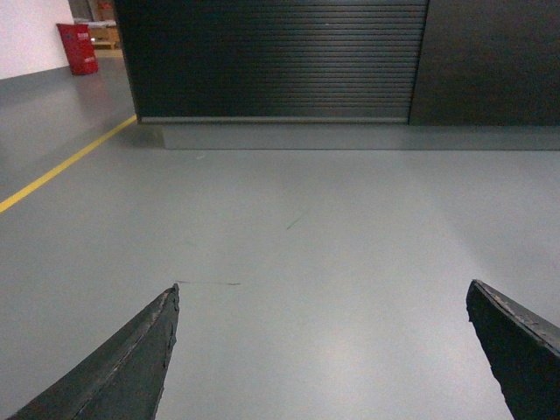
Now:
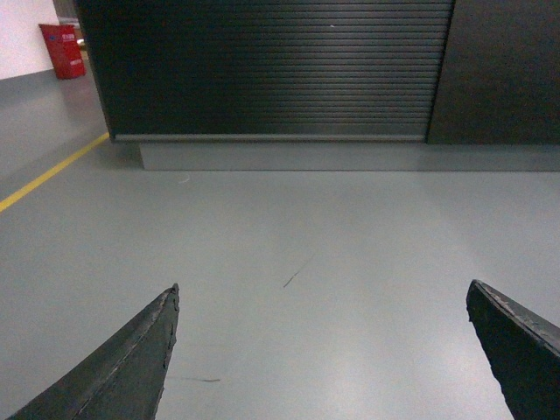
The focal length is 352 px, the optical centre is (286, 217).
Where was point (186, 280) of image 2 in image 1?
[208, 227]
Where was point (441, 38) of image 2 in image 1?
[418, 34]
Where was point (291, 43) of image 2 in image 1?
[292, 38]
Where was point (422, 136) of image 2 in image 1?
[404, 119]
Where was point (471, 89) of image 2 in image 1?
[444, 77]
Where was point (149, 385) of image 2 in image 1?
on the gripper
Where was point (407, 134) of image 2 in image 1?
[391, 116]
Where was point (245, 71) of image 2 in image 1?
[253, 62]
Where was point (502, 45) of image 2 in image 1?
[469, 40]
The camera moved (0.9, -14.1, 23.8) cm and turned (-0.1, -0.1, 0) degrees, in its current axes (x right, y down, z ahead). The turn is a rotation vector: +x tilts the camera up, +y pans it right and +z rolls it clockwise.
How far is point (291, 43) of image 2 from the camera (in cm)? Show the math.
In image 1: (292, 38)
Lens distortion: small
With the camera's turn undone = (292, 38) rotated by (0.1, 0.1, 0) degrees = (293, 37)
Shift in y = 37 - 43 = -6 px, too small to triangulate
Depth ≈ 128.0 cm
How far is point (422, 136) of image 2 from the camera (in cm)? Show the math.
In image 1: (404, 119)
Lens distortion: small
With the camera's turn undone = (404, 119) rotated by (0.1, 0.1, 0) degrees = (405, 118)
Shift in y = 118 - 136 = -18 px
Pixels from centre = 118 - 217 = -99 px
Depth = (focal length * move down - pixels from centre * move ahead) / shift = (352 * (-14.1) - (-99) * 23.8) / (-18) = (-4963.2 - (-2356.2)) / (-18) = -2607 / (-18) = 144.8 cm
